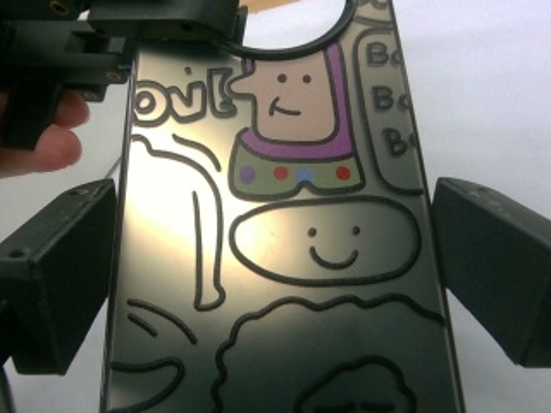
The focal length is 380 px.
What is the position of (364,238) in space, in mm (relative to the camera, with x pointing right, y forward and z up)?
(20, 86, -7)

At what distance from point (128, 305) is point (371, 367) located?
53 millimetres

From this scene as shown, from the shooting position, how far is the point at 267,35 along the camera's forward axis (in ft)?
1.146

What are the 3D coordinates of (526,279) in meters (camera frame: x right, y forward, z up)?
(0.045, 0.070, -0.013)

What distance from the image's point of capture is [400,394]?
76 millimetres

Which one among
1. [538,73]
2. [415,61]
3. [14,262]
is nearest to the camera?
[14,262]

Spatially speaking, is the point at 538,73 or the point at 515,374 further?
the point at 538,73

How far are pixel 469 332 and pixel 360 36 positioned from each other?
10.9 centimetres

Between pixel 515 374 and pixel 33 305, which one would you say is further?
pixel 515 374

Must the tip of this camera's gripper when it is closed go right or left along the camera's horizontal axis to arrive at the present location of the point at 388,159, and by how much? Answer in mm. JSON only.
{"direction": "right", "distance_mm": 27}

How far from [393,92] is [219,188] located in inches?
1.99

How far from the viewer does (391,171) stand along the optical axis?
91mm

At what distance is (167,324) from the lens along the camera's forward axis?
0.079m

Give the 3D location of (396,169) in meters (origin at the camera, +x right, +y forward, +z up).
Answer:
(0.029, 0.091, 0.009)

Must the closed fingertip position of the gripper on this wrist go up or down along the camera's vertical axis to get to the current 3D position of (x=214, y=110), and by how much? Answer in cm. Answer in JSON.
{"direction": "up", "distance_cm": 3.0}

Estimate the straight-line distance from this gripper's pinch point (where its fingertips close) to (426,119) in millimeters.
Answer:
132

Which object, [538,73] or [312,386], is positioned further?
[538,73]

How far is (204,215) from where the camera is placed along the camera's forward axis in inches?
3.36

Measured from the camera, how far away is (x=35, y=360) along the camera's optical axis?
0.215 feet

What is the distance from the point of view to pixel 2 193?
27.0 centimetres

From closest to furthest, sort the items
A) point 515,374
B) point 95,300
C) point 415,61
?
1. point 95,300
2. point 515,374
3. point 415,61

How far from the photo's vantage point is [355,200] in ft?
0.291

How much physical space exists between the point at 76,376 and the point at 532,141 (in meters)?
0.271

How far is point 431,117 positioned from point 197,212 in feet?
0.529

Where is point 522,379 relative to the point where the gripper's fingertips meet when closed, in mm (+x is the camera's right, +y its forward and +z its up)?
(79, 13, -49)

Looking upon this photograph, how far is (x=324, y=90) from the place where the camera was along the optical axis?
0.315 ft

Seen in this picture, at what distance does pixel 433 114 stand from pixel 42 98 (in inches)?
7.23
